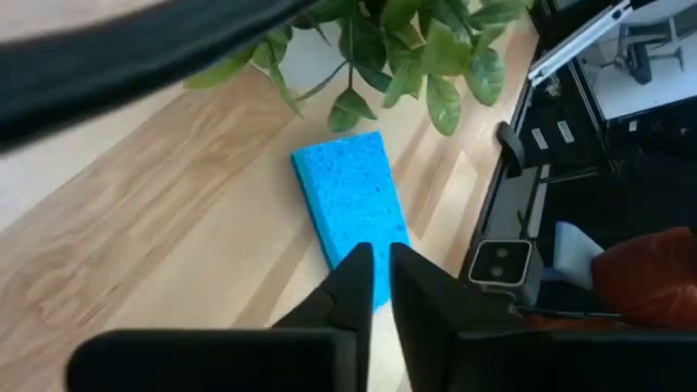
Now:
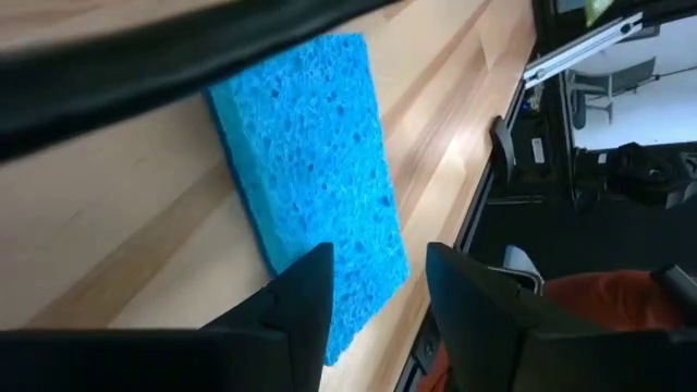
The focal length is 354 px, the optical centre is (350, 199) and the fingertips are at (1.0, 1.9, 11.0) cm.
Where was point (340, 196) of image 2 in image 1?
[368, 222]
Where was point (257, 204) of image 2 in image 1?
[322, 227]
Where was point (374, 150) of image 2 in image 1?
[389, 197]
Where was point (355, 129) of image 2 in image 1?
[376, 184]
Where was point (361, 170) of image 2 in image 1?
[381, 208]
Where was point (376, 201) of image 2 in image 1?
[392, 227]
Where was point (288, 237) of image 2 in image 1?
[338, 243]
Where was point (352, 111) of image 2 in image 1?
[373, 175]
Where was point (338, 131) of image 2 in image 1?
[365, 186]
